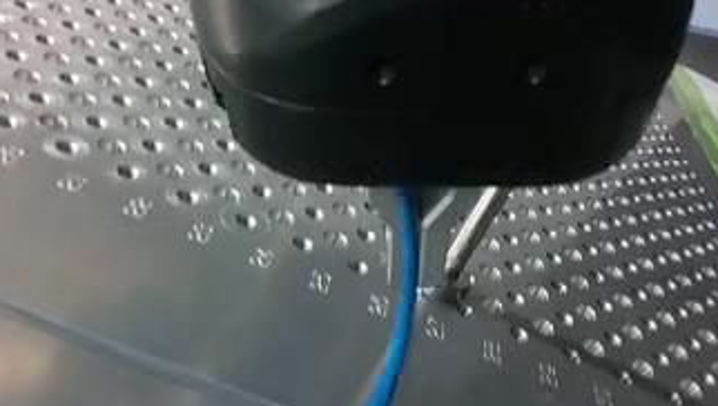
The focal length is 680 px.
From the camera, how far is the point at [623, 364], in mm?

237

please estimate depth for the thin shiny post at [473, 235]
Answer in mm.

220

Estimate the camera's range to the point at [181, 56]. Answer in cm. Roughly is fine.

30

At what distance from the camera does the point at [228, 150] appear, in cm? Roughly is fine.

25

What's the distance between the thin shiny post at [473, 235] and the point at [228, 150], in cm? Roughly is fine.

10

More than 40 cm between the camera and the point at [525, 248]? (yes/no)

No.

